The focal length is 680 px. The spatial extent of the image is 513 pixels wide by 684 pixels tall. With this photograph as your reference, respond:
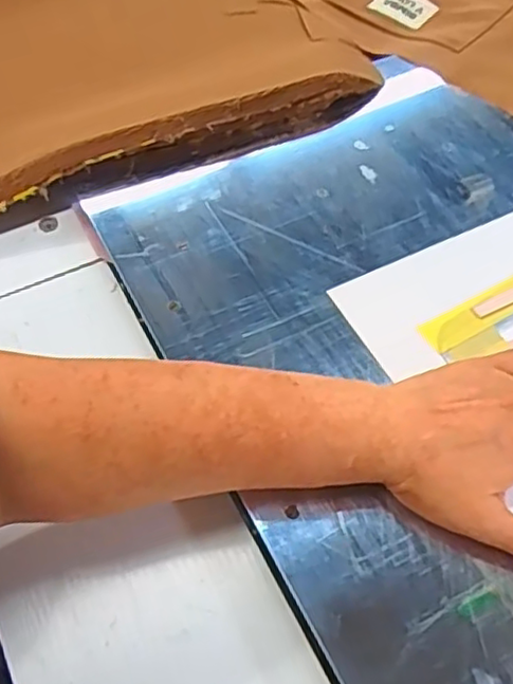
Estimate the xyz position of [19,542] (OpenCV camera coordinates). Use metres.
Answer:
(-0.139, 0.117, 0.386)

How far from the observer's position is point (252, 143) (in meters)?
0.573

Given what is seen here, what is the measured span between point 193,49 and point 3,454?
1.434 feet

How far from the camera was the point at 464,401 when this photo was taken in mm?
393

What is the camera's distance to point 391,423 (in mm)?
373

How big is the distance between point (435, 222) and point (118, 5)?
1.188 feet

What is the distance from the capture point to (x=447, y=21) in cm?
66.3

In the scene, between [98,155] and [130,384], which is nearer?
[130,384]

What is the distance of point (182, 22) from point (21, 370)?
436 millimetres

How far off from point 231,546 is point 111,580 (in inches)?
2.78

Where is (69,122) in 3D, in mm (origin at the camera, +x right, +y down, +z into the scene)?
(-153, -178, 534)

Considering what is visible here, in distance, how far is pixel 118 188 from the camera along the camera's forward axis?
53.1 cm

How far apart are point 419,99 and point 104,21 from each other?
29.0 centimetres

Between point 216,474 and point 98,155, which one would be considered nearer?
point 216,474

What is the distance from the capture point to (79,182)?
51.5 cm

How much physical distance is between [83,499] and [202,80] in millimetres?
390

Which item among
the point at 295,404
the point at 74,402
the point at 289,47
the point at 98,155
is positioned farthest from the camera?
the point at 289,47

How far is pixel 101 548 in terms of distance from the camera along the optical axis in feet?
1.273

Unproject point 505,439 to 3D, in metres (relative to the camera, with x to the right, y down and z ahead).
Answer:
(0.134, 0.053, 0.380)

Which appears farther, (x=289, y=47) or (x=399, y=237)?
(x=289, y=47)

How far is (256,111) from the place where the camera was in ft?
1.796

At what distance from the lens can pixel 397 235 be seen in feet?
1.672

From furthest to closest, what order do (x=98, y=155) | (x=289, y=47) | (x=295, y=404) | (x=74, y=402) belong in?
(x=289, y=47), (x=98, y=155), (x=295, y=404), (x=74, y=402)
